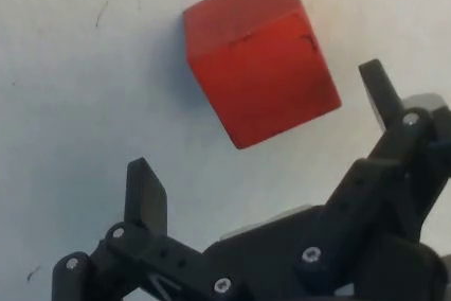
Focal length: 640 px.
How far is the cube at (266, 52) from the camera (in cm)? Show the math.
Actual span ~ 4.7 cm
Edges: (199, 82), (313, 32)
Apparent span = sqrt((313 - 199)**2 + (82 - 32)**2) = 124 px
Depth = focal length * actual span / apparent span = 640 * 4.7 / 124 = 24.3 cm
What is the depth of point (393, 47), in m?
0.31
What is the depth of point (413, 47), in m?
0.31
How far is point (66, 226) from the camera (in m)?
0.37
